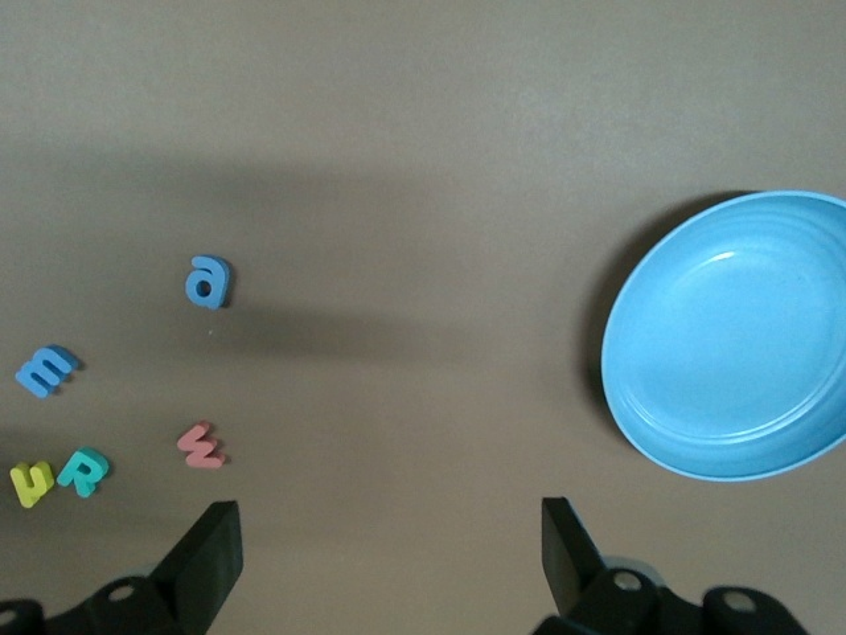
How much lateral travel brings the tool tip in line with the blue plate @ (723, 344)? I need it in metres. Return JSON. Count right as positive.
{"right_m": 0.216}
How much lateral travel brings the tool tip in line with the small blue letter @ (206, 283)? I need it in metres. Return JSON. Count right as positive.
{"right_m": -0.131}
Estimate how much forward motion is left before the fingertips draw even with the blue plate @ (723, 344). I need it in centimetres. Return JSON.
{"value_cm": 18.5}
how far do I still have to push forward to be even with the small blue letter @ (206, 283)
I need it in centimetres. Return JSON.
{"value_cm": 18.1}
